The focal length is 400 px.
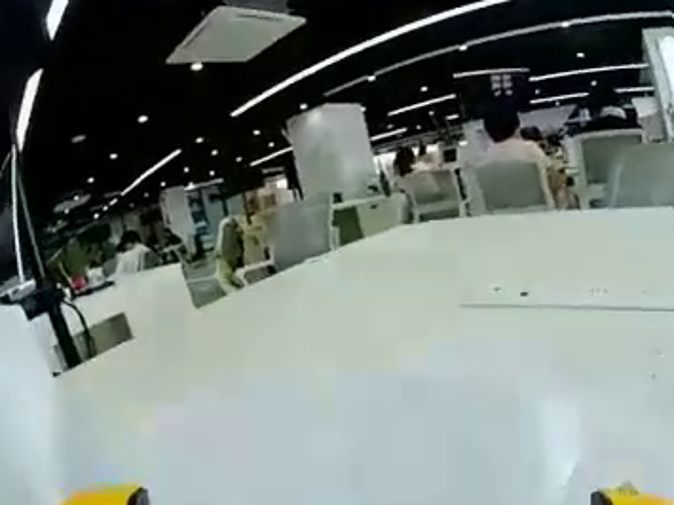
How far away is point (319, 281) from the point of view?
62.5 centimetres

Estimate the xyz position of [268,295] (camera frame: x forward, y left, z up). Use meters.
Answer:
(0.617, 0.107, -0.065)

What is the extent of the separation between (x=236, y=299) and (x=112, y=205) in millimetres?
5404

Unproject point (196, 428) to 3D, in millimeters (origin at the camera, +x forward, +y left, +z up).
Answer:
(244, 99, -117)

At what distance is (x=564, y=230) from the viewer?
60.1 cm

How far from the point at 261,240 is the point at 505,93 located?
205.1 cm

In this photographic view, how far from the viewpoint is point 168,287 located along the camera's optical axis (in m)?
1.952

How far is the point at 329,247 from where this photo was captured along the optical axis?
2.277m

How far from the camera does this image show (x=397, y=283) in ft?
1.639

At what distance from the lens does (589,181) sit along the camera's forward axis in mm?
1883

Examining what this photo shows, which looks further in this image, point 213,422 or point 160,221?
point 160,221

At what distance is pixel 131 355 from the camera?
0.469 metres

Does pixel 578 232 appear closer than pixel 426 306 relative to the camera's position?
No

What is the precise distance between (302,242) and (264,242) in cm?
36.3

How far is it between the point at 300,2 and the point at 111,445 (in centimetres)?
376.8

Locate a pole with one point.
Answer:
(18, 194)

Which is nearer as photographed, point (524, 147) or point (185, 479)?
point (185, 479)

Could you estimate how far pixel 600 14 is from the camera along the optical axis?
357.3 centimetres

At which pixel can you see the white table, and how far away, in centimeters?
[388,405], 21.9 centimeters
